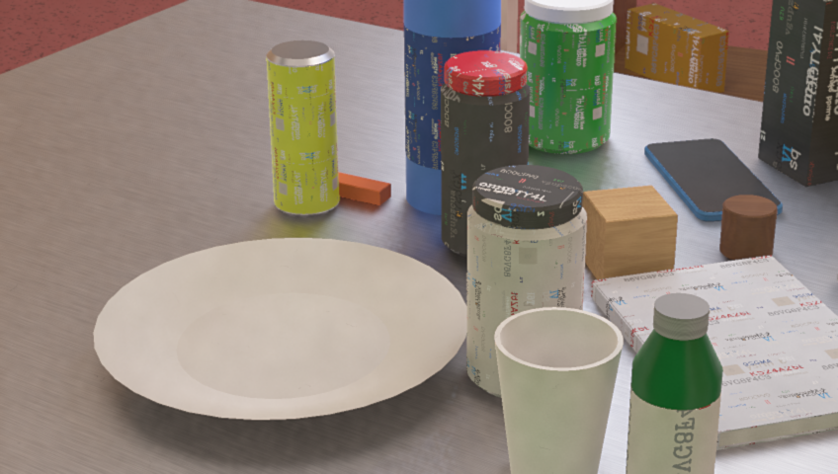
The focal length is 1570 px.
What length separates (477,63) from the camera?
1.153m

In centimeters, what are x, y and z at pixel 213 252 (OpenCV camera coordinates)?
(-15.1, 1.1, 116.0)

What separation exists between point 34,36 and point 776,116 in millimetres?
2686

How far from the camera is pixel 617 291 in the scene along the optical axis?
3.663 ft

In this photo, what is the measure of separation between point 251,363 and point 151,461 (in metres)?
0.120

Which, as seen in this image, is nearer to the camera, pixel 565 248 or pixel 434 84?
pixel 565 248

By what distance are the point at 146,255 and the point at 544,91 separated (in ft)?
1.232

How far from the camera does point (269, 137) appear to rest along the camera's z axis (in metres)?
1.416

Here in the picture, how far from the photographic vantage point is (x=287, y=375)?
1034 mm

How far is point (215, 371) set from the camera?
1.039 meters

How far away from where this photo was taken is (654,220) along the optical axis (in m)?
1.133

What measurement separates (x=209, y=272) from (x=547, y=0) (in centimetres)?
39.5

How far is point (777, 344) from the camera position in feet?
3.437

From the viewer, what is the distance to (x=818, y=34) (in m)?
1.254

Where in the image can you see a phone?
[706, 175]

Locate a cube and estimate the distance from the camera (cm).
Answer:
[628, 232], 113.3 cm

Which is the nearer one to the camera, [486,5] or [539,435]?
[539,435]

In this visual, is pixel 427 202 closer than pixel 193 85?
Yes

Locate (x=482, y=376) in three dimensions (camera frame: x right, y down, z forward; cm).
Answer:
(4.1, 9.0, 101.0)
